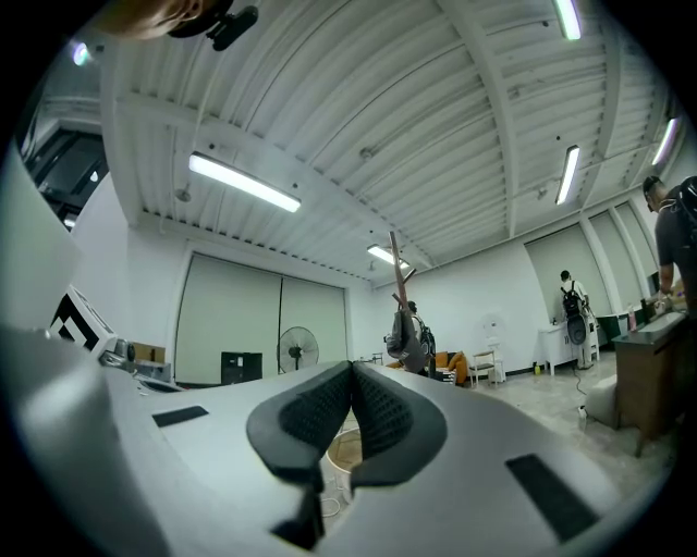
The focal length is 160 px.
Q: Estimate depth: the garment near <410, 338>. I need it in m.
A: 0.7
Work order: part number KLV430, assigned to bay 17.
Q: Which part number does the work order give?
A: The work order gives part number KLV430.
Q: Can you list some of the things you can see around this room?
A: People with backpacks, a standing fan, ceiling lights, a chair, window blinds
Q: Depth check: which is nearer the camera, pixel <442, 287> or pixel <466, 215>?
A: pixel <466, 215>
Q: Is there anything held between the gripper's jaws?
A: No, nothing
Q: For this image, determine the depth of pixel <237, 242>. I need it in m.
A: 3.2
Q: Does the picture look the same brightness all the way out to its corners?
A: No, the corners fade to black around the rounded wide-angle view.
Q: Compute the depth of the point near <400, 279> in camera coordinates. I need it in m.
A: 0.9
